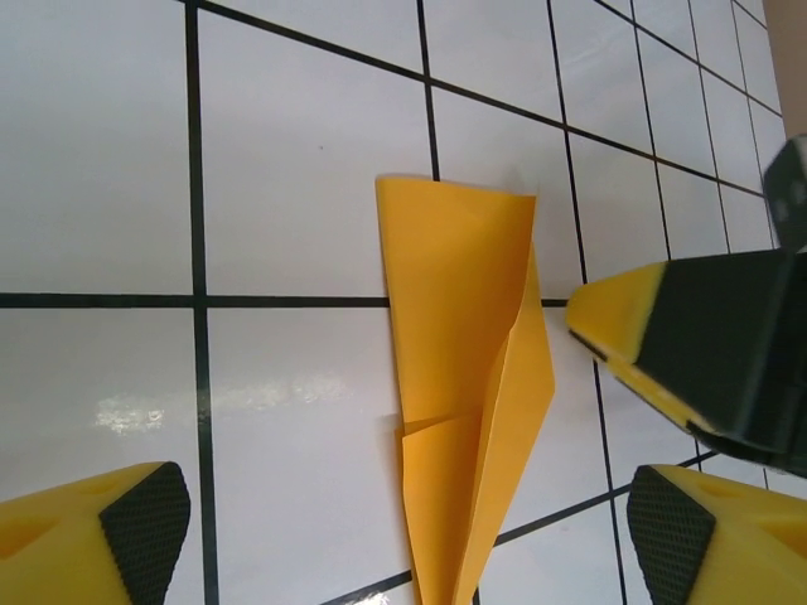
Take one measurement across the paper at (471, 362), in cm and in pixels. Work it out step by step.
Physical span ≈ 15.6 cm
Edge pixels: (456, 185), (488, 554)
Apparent span = √((488 − 456)² + (554 − 185)²) = 370 px
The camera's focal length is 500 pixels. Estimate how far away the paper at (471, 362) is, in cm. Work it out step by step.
Depth = focal length × physical span / apparent span = 500 × 15.6 / 370 = 21.1 cm
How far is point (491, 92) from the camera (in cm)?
24.5
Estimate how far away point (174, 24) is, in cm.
15.8
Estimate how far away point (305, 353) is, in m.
0.169
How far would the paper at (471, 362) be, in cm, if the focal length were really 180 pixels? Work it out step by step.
Depth = focal length × physical span / apparent span = 180 × 15.6 / 370 = 7.6 cm
